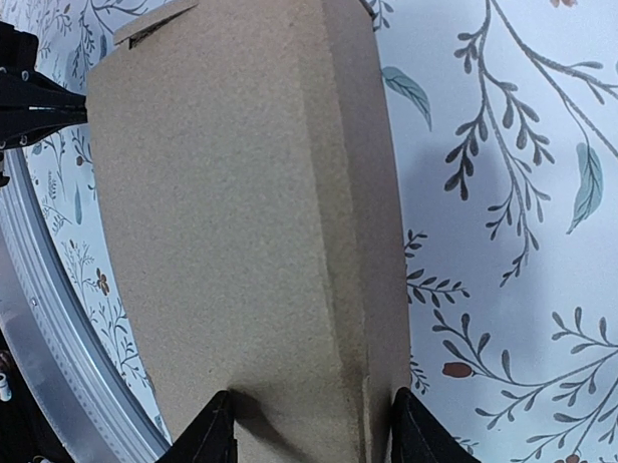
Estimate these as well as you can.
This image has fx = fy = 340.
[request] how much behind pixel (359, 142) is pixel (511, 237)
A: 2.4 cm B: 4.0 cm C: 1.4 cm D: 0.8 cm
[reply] A
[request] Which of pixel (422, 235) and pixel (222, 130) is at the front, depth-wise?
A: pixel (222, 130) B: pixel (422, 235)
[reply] A
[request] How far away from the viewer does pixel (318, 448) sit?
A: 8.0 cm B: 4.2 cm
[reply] A
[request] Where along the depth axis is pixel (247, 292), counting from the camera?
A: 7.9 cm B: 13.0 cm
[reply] A
